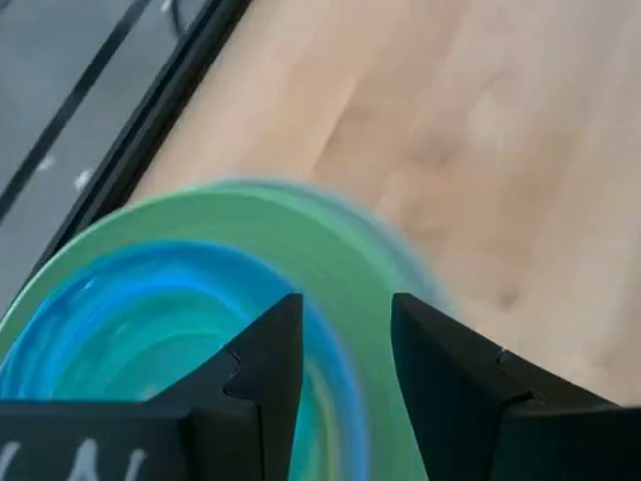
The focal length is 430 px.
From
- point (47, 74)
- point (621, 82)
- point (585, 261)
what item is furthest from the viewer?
point (47, 74)

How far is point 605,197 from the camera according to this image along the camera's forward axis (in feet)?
0.804

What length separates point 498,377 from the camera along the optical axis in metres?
0.065

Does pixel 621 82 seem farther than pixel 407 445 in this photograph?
Yes

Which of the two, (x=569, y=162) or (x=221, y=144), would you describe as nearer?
(x=569, y=162)

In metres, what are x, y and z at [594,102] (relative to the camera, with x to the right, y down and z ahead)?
(0.166, -0.084, 0.265)

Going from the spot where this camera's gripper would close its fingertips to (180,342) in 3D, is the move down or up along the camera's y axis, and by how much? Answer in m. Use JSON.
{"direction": "down", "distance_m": 0.034}

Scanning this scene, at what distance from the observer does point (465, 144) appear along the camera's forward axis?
27.0 cm

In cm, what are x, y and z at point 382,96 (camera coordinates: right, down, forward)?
(4.1, -9.6, 29.0)

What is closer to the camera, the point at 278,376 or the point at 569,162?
the point at 278,376

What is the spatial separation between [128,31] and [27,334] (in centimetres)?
168.8

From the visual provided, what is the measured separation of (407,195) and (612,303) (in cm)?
12.1

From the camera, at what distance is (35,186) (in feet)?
4.644

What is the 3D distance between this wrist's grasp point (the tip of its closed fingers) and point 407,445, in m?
0.110

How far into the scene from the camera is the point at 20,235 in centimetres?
135.8

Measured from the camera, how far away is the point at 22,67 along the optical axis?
1.615 meters

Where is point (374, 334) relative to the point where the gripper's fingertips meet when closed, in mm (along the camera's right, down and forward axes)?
(19, 25, 99)

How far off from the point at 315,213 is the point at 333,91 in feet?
0.374

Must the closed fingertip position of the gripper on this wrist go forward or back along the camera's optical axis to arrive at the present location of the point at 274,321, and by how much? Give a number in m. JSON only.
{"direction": "back", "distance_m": 0.022}

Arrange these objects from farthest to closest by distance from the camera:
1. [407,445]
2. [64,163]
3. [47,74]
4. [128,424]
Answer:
1. [47,74]
2. [64,163]
3. [407,445]
4. [128,424]

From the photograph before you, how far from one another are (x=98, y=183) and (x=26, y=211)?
1.380 meters

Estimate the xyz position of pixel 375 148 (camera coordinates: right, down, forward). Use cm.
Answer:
(3.5, -5.8, 27.8)

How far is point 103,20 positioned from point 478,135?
71.34 inches

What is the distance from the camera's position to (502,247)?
24.5 cm

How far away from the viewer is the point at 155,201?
0.245 m

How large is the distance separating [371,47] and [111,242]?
8.50 inches

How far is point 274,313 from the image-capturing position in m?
0.092
